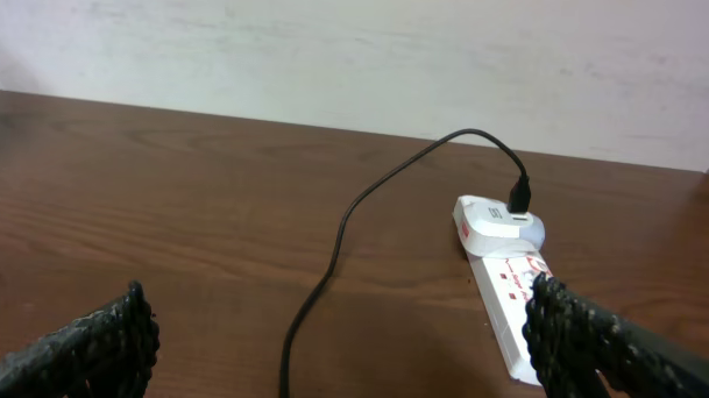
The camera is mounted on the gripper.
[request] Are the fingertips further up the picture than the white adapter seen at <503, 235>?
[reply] No.
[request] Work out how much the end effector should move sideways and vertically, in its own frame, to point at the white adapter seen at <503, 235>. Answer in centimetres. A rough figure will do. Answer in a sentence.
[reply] You'd move 15cm to the right and 10cm down.
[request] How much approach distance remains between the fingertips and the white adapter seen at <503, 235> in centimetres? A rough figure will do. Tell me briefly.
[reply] Approximately 21cm.
